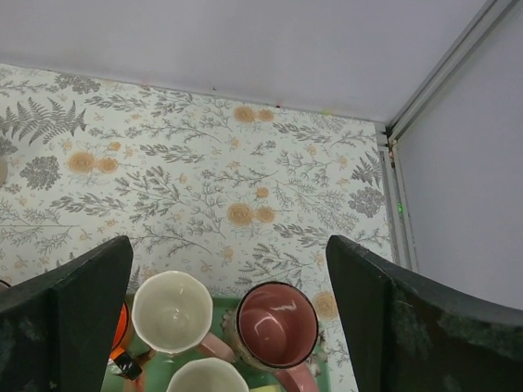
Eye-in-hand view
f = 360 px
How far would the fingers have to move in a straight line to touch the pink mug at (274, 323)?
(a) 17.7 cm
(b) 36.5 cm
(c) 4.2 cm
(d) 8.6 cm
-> b
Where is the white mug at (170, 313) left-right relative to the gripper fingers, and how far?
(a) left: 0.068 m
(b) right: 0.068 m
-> a
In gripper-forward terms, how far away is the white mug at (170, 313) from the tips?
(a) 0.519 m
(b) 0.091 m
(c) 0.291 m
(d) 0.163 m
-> b
